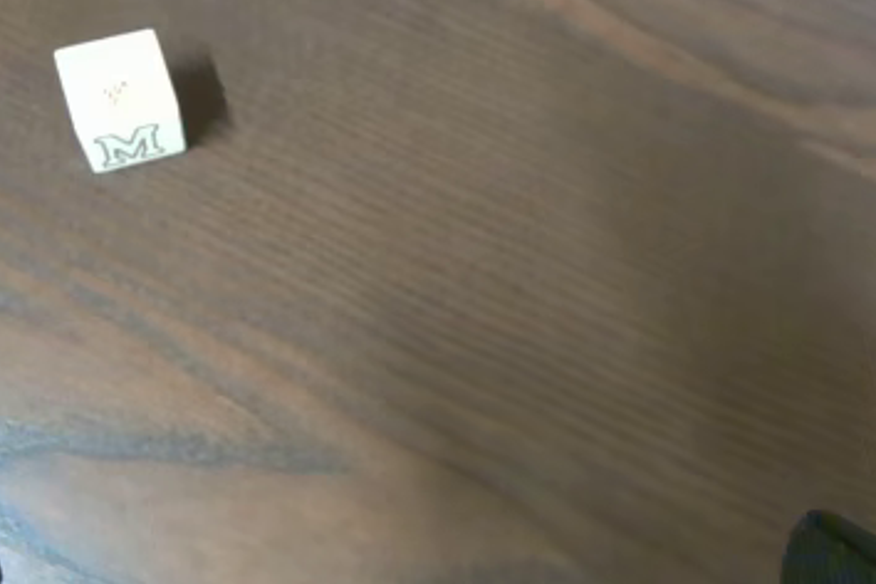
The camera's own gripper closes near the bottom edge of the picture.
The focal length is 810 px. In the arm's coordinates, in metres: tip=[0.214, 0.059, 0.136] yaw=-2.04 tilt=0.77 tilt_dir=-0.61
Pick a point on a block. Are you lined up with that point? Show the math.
Block: pixel (115, 75)
Spot straight below the gripper: (309, 570)
Offset right in the picture ≈ -0.065 m
Offset up in the picture ≈ 0.139 m
Picture right, in the arm's axes = (cos(yaw), sin(yaw)) = (cos(-2.04), sin(-2.04)) = (-0.452, -0.892)
Picture up, in the arm's axes = (-sin(yaw), cos(yaw)) = (0.892, -0.452)
Move = offset right · picture right + offset up · picture up = -0.065 · (-0.452, -0.892) + 0.139 · (0.892, -0.452) = (0.153, -0.005) m
Target = tip + move = (0.214, 0.059) + (0.153, -0.005) = (0.367, 0.054) m
Distance to move = √(0.153² + (-0.005)²) = 0.153 m
Lined up (within 0.02 m)? 0.153 ≥ 0.02, so no
